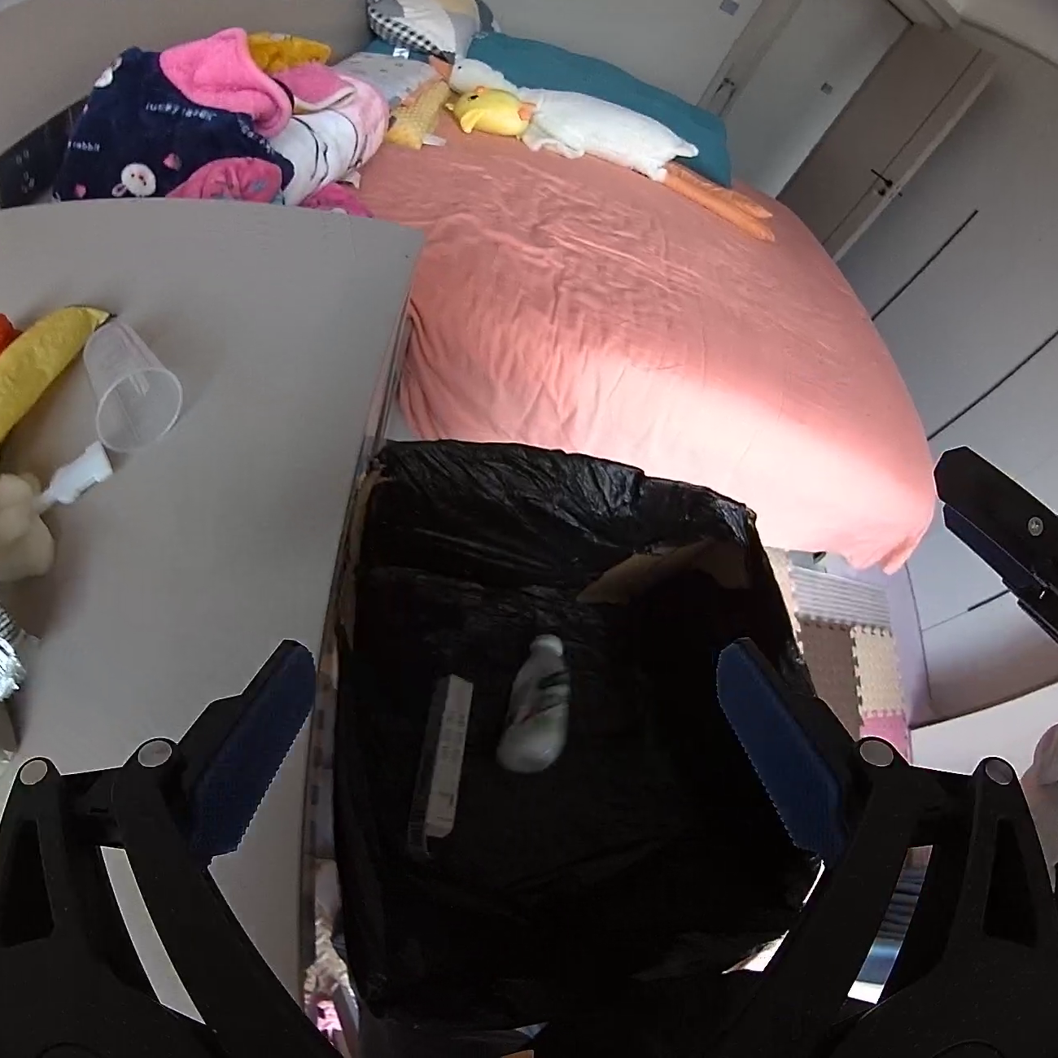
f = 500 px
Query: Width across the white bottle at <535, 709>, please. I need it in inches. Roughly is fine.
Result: Probably around 2 inches.
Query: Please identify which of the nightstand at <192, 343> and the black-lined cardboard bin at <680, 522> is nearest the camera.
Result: Closer: the nightstand
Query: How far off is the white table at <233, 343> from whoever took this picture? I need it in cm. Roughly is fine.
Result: The white table at <233, 343> sits about 22 centimetres away.
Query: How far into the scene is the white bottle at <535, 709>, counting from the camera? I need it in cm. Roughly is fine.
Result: The depth is 43 centimetres.
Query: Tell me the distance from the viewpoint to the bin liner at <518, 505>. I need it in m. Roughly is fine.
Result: The depth is 0.37 metres.
